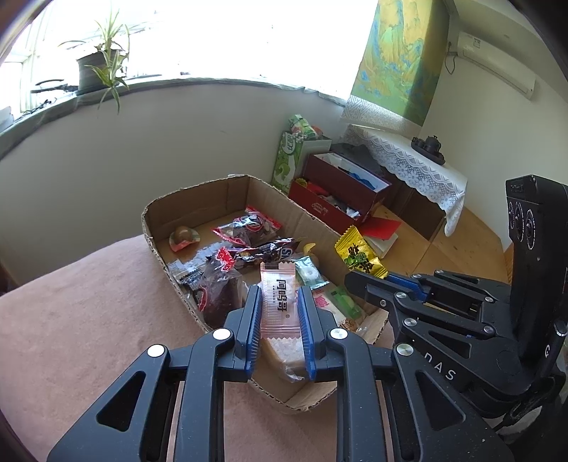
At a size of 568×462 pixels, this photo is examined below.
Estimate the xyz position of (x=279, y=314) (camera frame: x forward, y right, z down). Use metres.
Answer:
(0.116, 0.000, 0.044)

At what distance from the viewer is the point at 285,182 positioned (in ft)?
2.953

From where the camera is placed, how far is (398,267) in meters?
0.706

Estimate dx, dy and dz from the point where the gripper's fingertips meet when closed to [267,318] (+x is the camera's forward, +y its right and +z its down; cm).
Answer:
(-1.6, -0.7, 1.1)

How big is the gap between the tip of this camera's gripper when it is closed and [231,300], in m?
0.059

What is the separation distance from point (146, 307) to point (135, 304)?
0.014 meters

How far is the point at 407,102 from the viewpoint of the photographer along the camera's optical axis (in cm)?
119.1

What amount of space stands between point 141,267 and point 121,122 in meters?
0.457

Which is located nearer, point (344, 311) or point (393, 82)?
point (344, 311)

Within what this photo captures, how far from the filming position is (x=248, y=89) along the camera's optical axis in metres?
0.596

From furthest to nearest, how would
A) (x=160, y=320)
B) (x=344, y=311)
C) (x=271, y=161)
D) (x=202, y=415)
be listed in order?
(x=271, y=161) > (x=344, y=311) > (x=160, y=320) > (x=202, y=415)

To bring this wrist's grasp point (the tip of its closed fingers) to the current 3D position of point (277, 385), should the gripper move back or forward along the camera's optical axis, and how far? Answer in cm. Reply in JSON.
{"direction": "forward", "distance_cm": 3.6}

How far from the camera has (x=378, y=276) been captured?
5.87 inches

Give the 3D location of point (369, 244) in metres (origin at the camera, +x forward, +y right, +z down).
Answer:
(0.736, 0.321, 0.030)

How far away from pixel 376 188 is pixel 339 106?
1.483ft

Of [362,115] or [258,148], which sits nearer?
[258,148]

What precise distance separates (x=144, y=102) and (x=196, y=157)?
26.5 centimetres

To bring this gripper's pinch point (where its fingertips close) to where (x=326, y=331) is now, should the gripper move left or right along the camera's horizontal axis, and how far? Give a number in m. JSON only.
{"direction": "right", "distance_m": 0.020}

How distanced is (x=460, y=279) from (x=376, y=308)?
0.393ft

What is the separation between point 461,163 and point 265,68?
191.1cm

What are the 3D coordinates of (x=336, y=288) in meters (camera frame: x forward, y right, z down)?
(0.257, 0.069, 0.063)

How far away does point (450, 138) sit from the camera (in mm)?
1433

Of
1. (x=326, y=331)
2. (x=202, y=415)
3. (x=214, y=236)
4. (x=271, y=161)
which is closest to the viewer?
(x=202, y=415)

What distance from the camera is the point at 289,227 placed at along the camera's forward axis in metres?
0.294

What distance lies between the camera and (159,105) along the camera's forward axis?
456 mm

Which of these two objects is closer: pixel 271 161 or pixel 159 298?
pixel 159 298

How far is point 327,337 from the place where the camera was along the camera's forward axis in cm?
7.7
